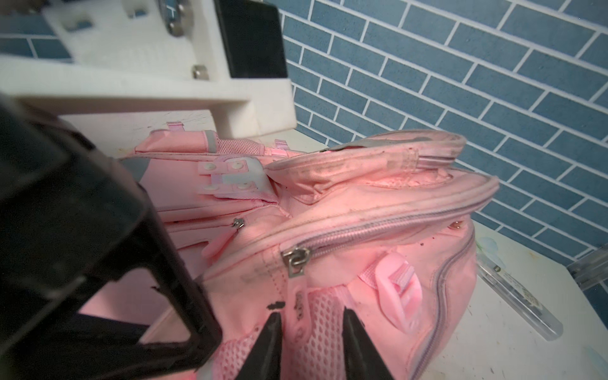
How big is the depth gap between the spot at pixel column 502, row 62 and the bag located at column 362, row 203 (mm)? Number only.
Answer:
266
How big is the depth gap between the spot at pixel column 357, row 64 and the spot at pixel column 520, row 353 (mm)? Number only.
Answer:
192
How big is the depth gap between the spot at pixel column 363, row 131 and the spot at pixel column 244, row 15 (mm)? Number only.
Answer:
463
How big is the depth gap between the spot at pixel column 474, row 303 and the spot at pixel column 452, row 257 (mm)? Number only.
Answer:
179
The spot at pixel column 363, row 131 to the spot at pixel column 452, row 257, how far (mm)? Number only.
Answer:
445
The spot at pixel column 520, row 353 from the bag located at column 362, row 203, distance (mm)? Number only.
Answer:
357
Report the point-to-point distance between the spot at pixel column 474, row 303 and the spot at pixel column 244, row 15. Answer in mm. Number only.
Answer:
422
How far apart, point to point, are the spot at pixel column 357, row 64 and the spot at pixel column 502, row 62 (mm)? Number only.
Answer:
259
